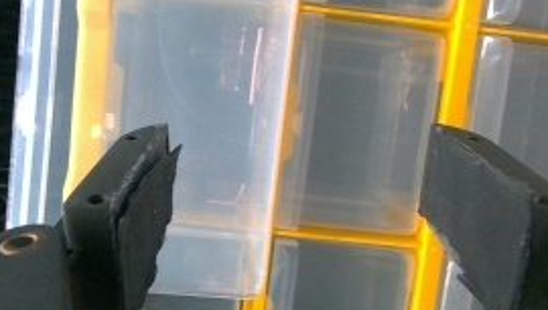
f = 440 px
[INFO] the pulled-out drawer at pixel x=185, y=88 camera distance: 200 mm.
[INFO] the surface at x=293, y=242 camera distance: 245 mm.
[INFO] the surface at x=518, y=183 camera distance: 77 mm.
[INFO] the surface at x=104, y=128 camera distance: 196 mm.
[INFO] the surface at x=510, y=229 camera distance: 77 mm.
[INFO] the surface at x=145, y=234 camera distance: 83 mm.
